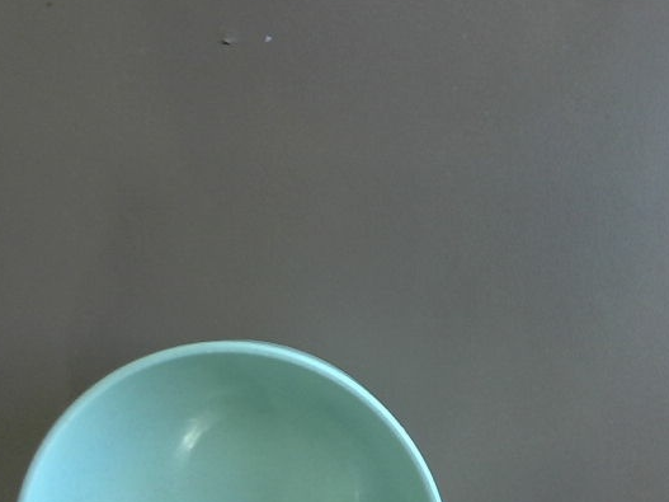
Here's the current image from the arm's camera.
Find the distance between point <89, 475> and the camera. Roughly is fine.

Point <89, 475> is at a depth of 8 inches.

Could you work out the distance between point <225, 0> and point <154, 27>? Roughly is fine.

The distance of point <225, 0> from point <154, 27> is about 1 inch.

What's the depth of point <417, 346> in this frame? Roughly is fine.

The distance from the camera to point <417, 346> is 9 inches.

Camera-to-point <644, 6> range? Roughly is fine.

In this image, the depth of point <644, 6> is roughly 9 inches.

